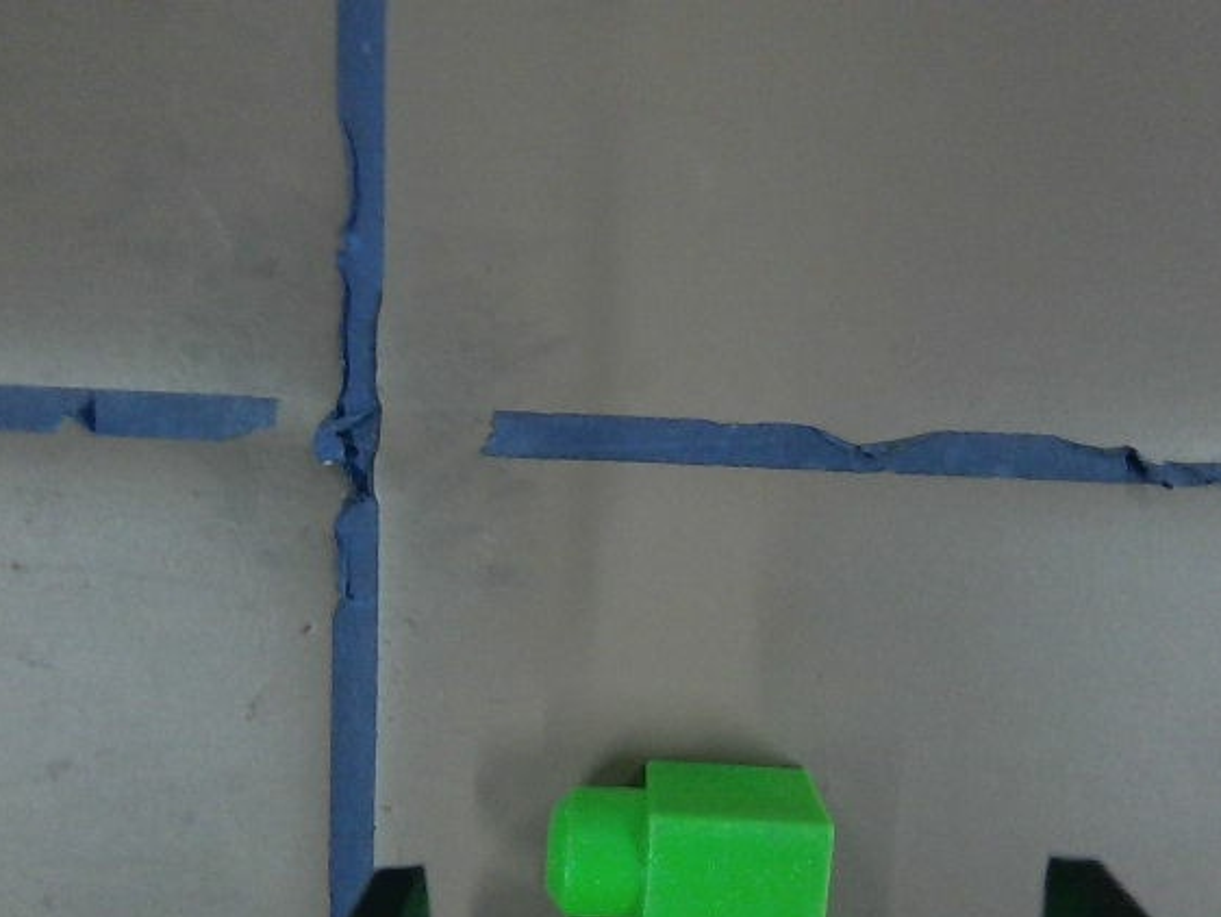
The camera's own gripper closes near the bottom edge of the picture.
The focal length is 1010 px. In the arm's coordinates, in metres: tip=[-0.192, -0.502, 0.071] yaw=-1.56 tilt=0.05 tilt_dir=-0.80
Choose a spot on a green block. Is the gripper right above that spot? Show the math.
Green block: at (691, 878)
Where the gripper would land: (703, 775)
Offset right in the image: about -0.004 m
Offset up in the image: about -0.016 m
Image right, in the arm's axes = (cos(yaw), sin(yaw)) = (cos(-1.56), sin(-1.56)) = (0.011, -1.000)
Image up, in the arm's axes = (-sin(yaw), cos(yaw)) = (1.000, 0.011)
Move = offset right * image right + offset up * image up = -0.004 * (0.011, -1.000) + (-0.016) * (1.000, 0.011) = (-0.016, 0.004) m
New position = tip + move = (-0.192, -0.502) + (-0.016, 0.004) = (-0.208, -0.498) m
Distance to move = sqrt((-0.016)^2 + 0.004^2) = 0.016 m
Lined up (within 0.02 m)? 0.016 < 0.02, so yes
